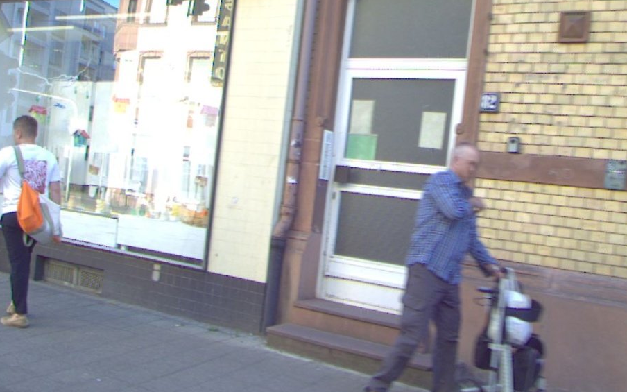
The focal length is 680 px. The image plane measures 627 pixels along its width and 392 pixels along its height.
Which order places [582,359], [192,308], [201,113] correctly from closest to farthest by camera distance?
[582,359] < [192,308] < [201,113]

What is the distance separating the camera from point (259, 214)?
636cm

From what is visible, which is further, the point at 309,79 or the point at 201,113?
the point at 201,113

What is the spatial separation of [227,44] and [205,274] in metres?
2.36

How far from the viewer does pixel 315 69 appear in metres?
6.31

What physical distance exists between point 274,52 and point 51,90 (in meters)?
4.44

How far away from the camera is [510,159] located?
5276 mm

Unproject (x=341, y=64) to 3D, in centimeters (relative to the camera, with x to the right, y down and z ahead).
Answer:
(26, -116, 636)

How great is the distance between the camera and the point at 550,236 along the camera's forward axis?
5102mm

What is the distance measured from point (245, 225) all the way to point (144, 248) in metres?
1.37

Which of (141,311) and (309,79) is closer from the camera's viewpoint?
(309,79)

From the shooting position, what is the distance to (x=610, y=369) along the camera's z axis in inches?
185

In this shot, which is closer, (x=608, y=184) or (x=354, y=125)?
(x=608, y=184)

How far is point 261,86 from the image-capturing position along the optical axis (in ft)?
21.1

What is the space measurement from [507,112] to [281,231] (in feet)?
7.26

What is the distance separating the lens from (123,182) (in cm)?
805

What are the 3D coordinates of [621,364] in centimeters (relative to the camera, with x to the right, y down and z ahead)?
(216, 114, 467)

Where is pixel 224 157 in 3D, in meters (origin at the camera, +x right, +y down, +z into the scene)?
(-0.85, -0.36, 6.61)

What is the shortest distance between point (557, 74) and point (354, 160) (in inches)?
77.6

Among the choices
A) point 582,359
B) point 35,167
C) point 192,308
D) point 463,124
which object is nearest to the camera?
point 582,359

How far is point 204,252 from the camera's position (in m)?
6.75

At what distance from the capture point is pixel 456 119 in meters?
5.79

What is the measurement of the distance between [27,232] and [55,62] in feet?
14.4
